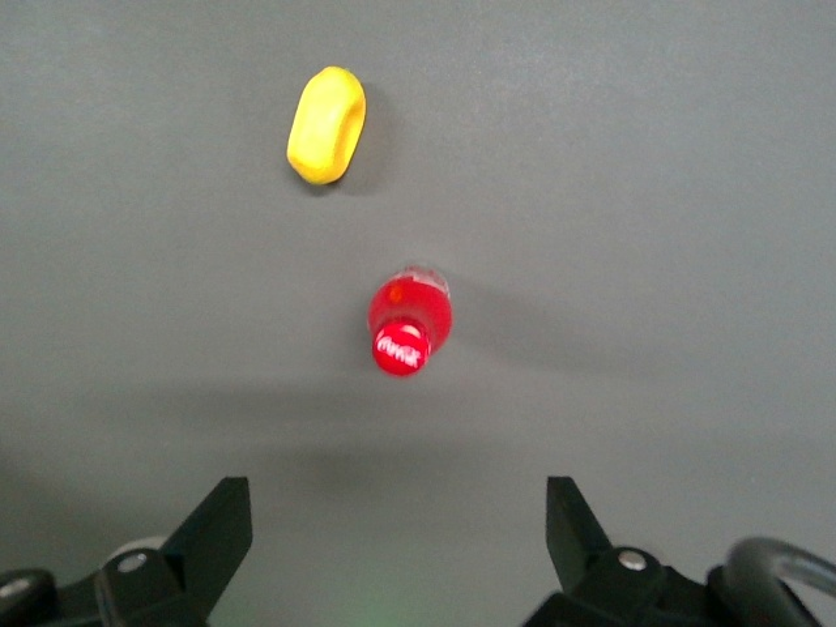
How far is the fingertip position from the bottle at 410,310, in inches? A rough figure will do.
Close to 4 in.
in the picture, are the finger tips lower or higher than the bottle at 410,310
In the picture, the finger tips appear lower than the bottle at 410,310.
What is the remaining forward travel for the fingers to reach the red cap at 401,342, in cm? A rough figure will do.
Around 8 cm to go.
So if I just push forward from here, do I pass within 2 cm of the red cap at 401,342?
no
